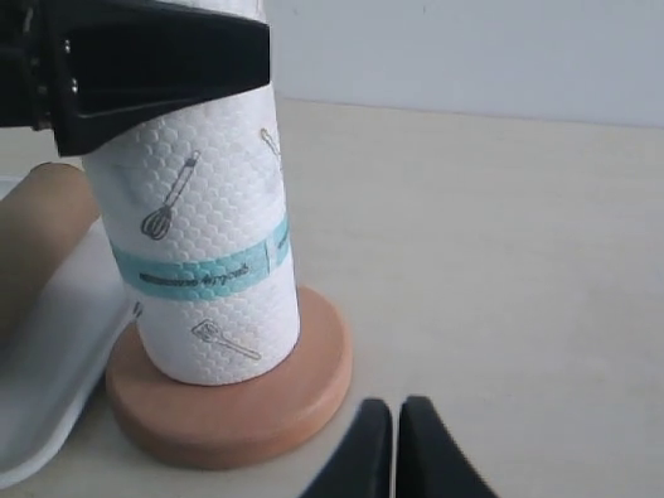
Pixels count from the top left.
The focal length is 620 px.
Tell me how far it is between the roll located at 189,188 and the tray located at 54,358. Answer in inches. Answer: Somewhere around 7.3 inches.
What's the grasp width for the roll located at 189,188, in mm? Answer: Probably around 71 millimetres.
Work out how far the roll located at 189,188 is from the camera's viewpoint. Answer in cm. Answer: I'd estimate 22.7 centimetres.
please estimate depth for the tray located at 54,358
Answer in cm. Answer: Estimated at 34.8 centimetres.
